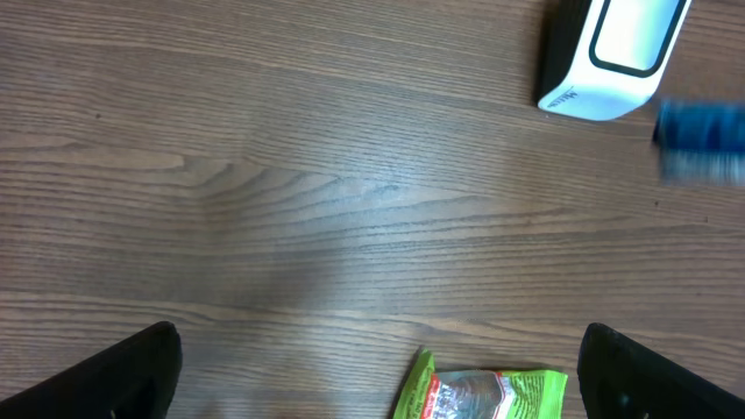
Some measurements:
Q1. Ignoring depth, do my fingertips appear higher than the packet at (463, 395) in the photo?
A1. Yes.

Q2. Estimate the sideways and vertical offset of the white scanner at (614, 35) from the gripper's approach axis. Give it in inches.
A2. It's 7.9 inches right and 2.6 inches up.

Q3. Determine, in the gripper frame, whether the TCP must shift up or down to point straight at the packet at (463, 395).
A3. Move the gripper down.

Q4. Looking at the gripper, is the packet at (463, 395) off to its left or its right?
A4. Right for the packet at (463, 395).

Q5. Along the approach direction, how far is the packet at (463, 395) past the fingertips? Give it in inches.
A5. 7.0 inches forward.

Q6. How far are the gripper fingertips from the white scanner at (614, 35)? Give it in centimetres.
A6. I'd put it at 35.0 centimetres.

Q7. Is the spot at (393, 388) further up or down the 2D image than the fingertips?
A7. In the 2D image, the spot at (393, 388) appears further down.

